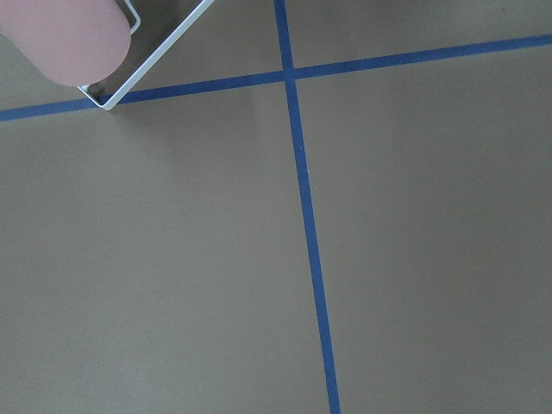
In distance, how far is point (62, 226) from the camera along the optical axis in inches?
14.73

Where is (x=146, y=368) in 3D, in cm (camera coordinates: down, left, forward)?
(15.1, 12.4, 38.0)

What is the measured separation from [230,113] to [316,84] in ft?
0.273

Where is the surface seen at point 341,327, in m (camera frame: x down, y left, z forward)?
(0.112, -0.062, 0.380)

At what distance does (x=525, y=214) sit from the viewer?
376mm

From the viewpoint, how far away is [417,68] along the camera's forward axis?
370mm

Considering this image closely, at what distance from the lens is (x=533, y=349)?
0.381m

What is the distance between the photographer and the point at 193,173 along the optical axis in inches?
14.68

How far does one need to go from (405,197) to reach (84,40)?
29.1cm

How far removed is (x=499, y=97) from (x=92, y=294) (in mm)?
422

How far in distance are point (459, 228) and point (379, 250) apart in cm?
7.7

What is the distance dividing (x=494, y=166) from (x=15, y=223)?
451 millimetres

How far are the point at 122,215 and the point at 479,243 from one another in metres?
0.335

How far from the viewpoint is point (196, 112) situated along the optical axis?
37.0 centimetres

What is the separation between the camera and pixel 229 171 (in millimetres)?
373

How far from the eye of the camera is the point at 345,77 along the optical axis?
370mm

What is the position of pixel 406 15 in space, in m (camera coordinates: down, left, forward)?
(-0.178, -0.119, 0.367)

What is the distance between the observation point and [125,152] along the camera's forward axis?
0.371m
